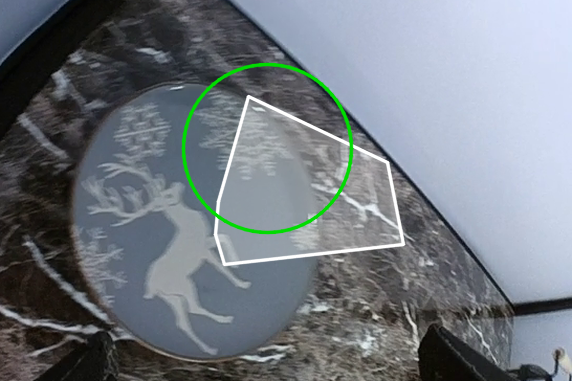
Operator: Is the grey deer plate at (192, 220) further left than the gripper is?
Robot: Yes.
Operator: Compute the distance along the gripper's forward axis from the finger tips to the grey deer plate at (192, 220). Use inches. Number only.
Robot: 6
